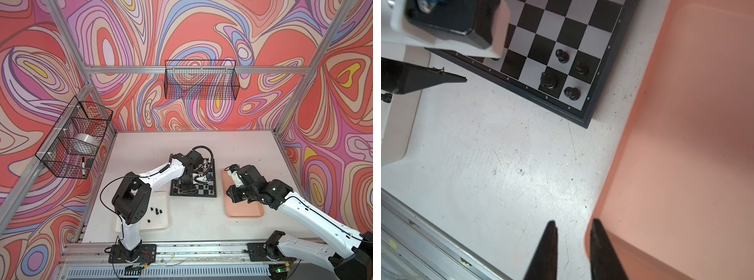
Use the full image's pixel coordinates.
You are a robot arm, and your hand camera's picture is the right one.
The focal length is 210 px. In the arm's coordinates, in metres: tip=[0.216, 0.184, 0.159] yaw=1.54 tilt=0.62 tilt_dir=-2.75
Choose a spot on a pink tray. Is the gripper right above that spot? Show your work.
Pink tray: at (739, 118)
Going straight down, the gripper lands at: (606, 171)
Offset right in the picture ≈ 0.127 m
Offset up in the picture ≈ 0.053 m
Picture right, in the arm's axes = (cos(yaw), sin(yaw)) = (cos(1.54), sin(1.54)) = (0.031, 1.000)
Picture up, in the arm's axes = (-sin(yaw), cos(yaw)) = (-1.000, 0.031)
Move = offset right × picture right + offset up × picture up = 0.127 × (0.031, 1.000) + 0.053 × (-1.000, 0.031) = (-0.049, 0.129) m
Target = tip + move = (0.216, 0.184) + (-0.049, 0.129) = (0.167, 0.313) m
Length of the move = √((-0.049)² + 0.129²) = 0.138 m
Lined up (within 0.02 m)? 0.138 ≥ 0.02, so no
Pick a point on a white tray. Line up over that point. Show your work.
White tray: at (390, 144)
Going straight down, the gripper lands at: (606, 171)
Offset right in the picture ≈ -0.289 m
Offset up in the picture ≈ 0.024 m
Picture right, in the arm's axes = (cos(yaw), sin(yaw)) = (cos(1.54), sin(1.54)) = (0.031, 1.000)
Picture up, in the arm's axes = (-sin(yaw), cos(yaw)) = (-1.000, 0.031)
Move = offset right × picture right + offset up × picture up = -0.289 × (0.031, 1.000) + 0.024 × (-1.000, 0.031) = (-0.033, -0.288) m
Target = tip + move = (0.216, 0.184) + (-0.033, -0.288) = (0.183, -0.104) m
Length of the move = √((-0.033)² + (-0.288)²) = 0.290 m
Lined up already (within 0.02 m)? 0.290 ≥ 0.02, so no
